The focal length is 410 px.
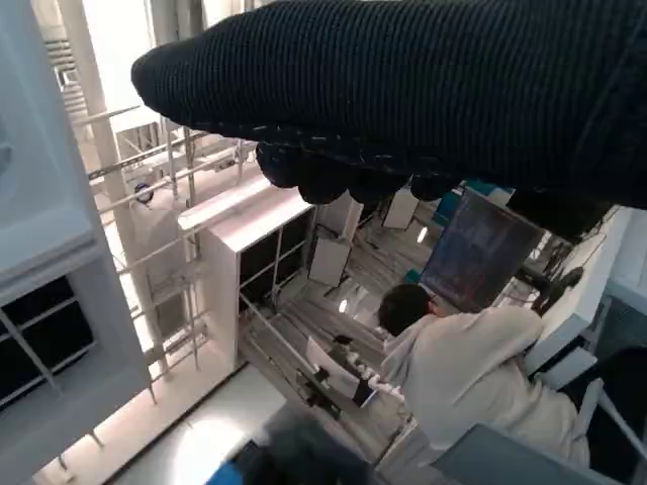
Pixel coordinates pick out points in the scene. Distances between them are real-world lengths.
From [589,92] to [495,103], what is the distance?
1.1 cm

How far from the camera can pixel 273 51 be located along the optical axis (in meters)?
0.07

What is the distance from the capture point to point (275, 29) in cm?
6.5

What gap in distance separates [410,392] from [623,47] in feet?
3.34

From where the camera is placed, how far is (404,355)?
1.00 m

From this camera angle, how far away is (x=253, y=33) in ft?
0.22

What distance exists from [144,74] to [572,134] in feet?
0.24

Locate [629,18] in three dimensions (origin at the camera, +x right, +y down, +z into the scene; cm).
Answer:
(3.4, -2.4, 4.5)

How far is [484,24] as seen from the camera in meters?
0.05

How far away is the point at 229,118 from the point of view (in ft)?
0.25

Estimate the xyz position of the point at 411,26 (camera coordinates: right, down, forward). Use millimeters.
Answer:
(12, -30, 56)

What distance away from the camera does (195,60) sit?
0.238 feet

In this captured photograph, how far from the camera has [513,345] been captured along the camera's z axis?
884 millimetres

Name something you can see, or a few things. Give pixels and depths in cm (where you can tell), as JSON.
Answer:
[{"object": "person", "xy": [455, 374]}, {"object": "glove", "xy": [403, 102], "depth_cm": 5.9}]

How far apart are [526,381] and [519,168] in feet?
3.28
